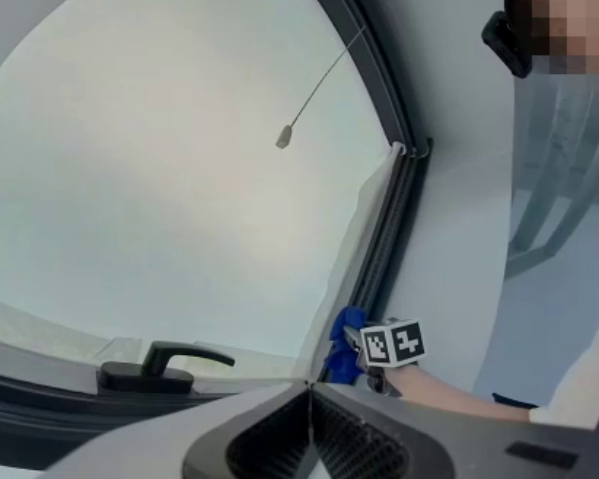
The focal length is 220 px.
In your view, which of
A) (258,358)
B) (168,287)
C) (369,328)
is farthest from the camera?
(258,358)

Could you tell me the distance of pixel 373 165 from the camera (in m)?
0.59

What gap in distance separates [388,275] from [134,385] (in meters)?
0.55

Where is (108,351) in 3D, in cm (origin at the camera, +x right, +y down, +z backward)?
(-22.8, 12.3, -19.2)

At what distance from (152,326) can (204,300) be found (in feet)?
0.26

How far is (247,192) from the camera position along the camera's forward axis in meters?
0.32

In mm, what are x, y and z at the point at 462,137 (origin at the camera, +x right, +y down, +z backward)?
(516, -347, -594)

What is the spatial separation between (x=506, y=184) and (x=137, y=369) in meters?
0.87

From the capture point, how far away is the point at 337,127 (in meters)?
0.45

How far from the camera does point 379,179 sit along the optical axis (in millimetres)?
603

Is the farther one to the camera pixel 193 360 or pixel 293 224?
pixel 293 224

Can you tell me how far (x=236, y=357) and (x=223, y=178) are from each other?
28.3 cm

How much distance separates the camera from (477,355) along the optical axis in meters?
0.34

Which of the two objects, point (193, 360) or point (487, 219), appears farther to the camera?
point (487, 219)

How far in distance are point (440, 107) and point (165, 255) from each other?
77.9cm

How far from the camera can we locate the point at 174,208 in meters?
0.25

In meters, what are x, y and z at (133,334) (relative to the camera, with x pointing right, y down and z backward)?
(-0.203, 0.108, -0.216)

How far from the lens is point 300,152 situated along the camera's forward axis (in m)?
0.39

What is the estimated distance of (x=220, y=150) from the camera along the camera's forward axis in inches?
11.09

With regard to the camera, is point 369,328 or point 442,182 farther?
point 442,182

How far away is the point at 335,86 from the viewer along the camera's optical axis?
0.43m

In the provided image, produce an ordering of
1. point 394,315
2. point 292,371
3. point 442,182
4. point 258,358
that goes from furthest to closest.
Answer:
point 442,182 > point 394,315 > point 292,371 > point 258,358

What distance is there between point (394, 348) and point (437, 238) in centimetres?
36.7
